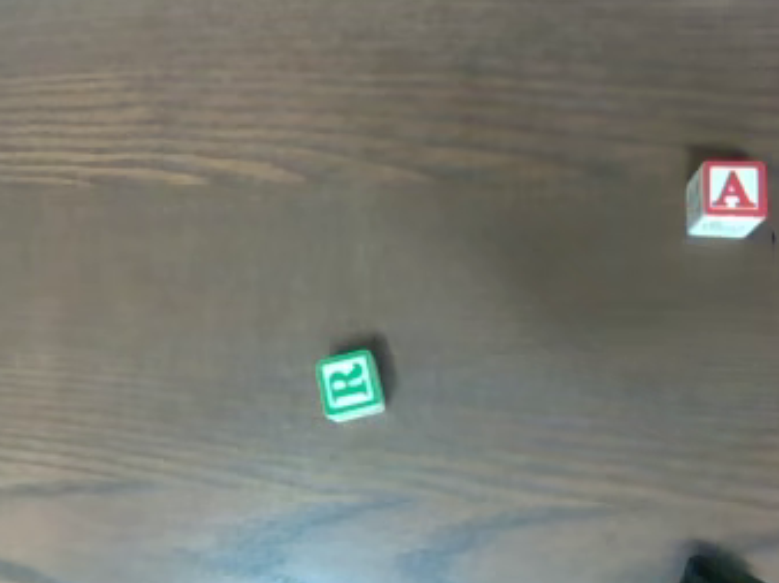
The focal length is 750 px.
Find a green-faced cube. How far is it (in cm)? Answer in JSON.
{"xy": [349, 383], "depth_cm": 38.7}
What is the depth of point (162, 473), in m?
0.425
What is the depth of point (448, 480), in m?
0.397
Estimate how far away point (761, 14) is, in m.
0.420
